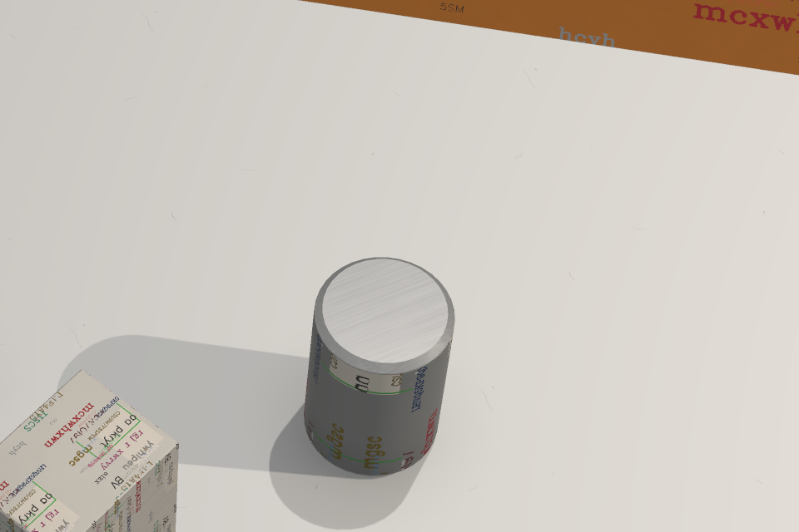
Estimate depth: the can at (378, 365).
~5.3 feet
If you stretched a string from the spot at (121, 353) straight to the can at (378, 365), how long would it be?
~0.6 feet
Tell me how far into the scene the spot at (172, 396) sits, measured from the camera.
~5.7 feet
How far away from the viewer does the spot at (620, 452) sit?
~5.7 feet
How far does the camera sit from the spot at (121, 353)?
~5.7 feet
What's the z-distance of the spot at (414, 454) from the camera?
~5.6 feet
